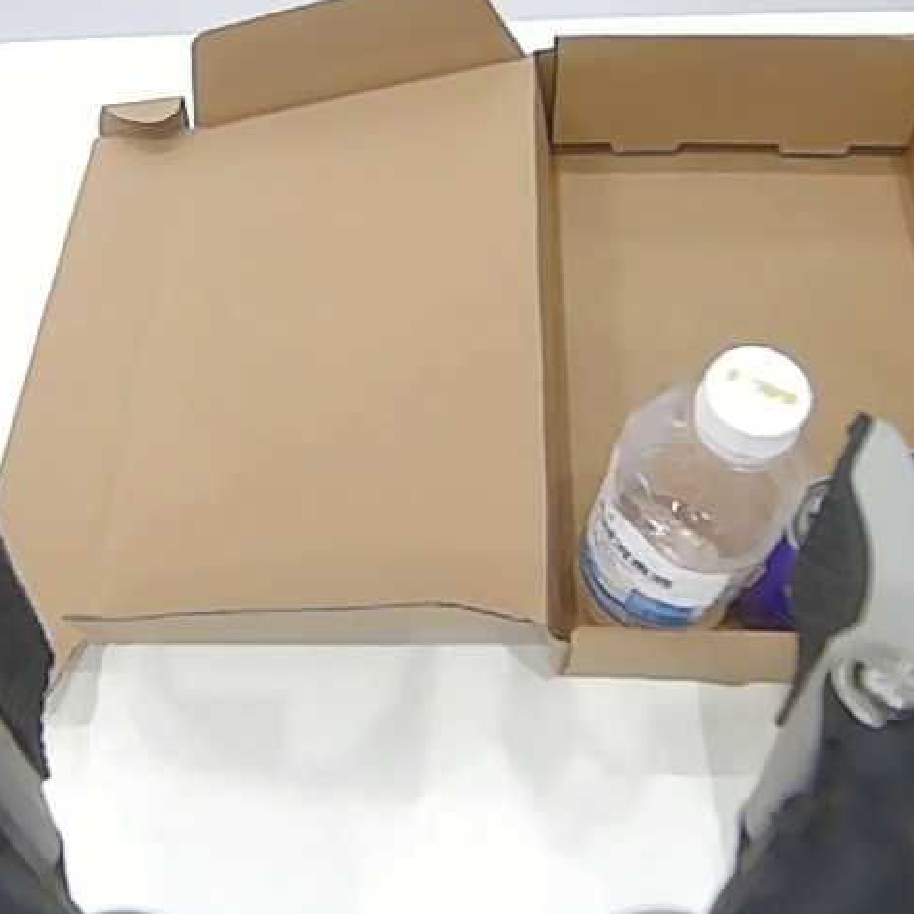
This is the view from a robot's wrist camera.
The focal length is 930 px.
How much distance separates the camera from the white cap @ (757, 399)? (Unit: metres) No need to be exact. 0.26 metres
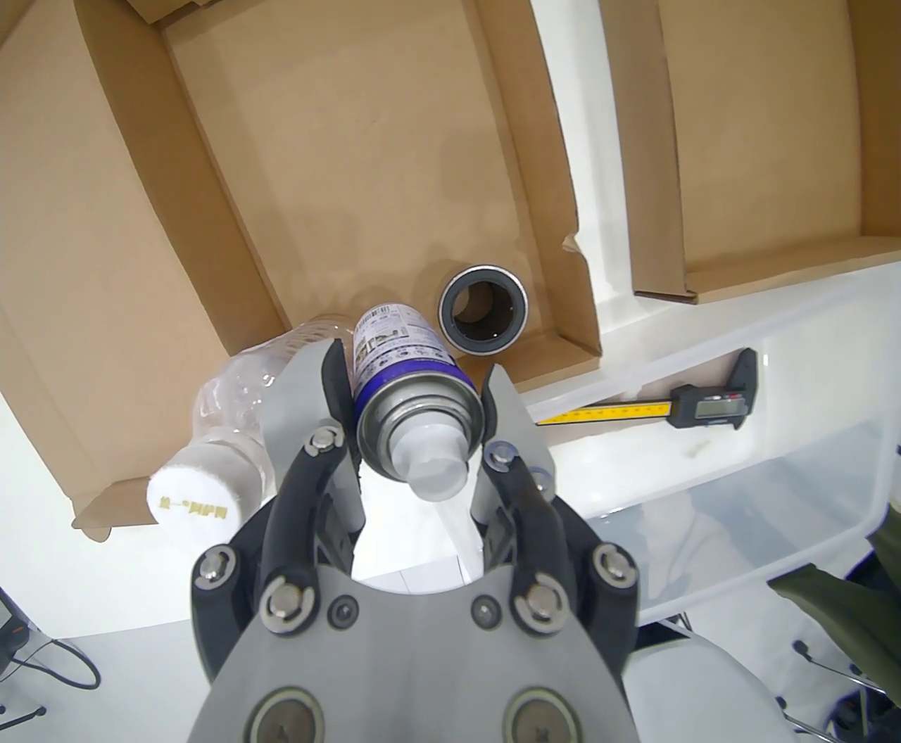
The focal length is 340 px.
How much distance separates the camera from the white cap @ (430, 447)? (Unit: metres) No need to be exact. 0.10 metres
